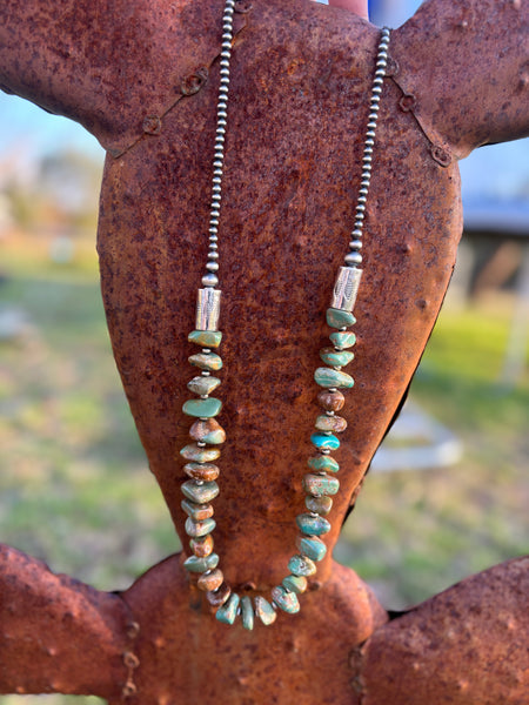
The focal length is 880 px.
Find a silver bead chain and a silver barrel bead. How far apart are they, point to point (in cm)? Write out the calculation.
Silver bead chain: pixel (367, 152), depth ≈ 33.7 cm
Silver barrel bead: pixel (346, 288), depth ≈ 33.7 cm
Offset in the image plane ≈ 5.3 cm
Depth offset = 33.7 - 33.7 = 0.0 cm
Straight-line distance = √(offset in the image plane² + depth offset²) = √(5.3² + 0.0²) = 5.3 cm
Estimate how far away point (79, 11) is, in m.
0.334
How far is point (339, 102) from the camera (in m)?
0.339
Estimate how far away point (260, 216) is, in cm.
34.4
